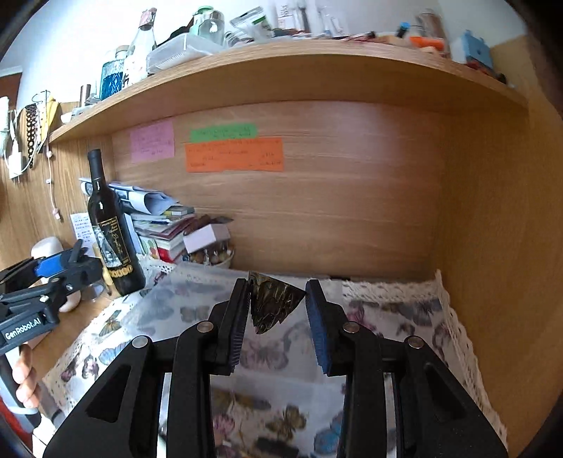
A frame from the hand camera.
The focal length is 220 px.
does point 146,295 sit further than 10 cm away from the lens
A) No
B) Yes
Answer: B)
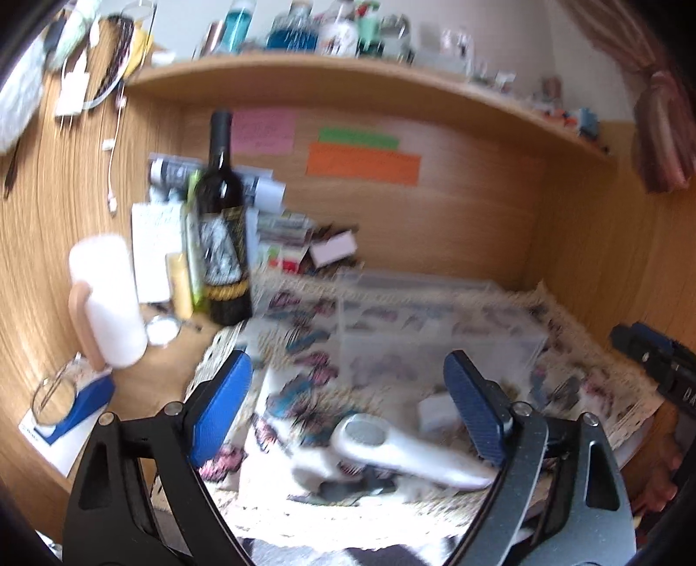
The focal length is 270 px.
does point 222,121 sit further than 10 cm away from the lens
A) Yes
B) No
Answer: A)
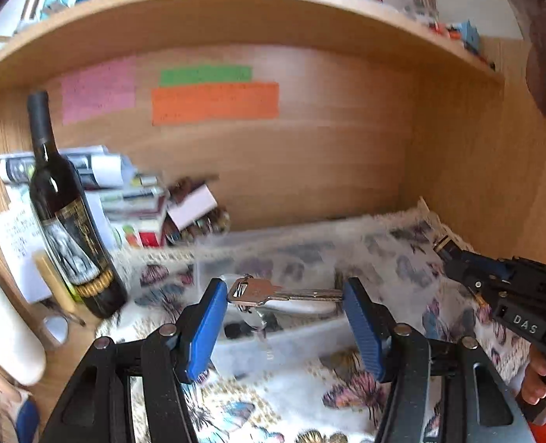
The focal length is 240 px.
does point 314,183 sit further than 20 cm away from the lens
A) No
B) Yes
Answer: B)
